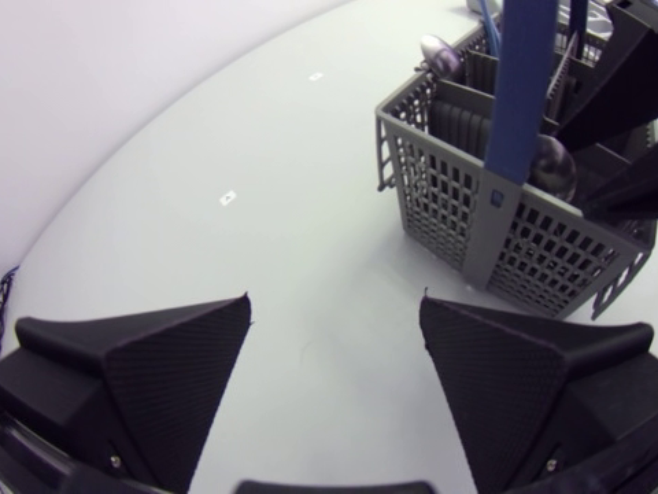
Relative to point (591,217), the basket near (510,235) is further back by 0.044 m.
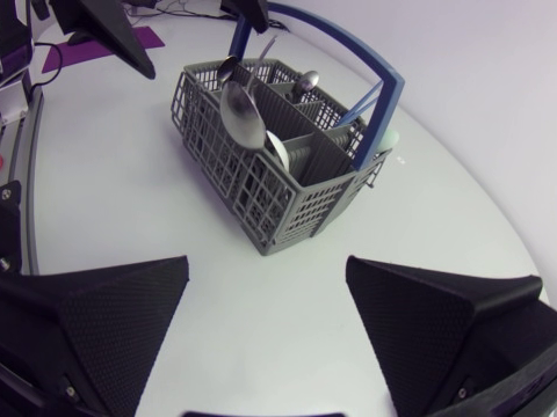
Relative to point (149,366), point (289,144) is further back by 0.177 m.
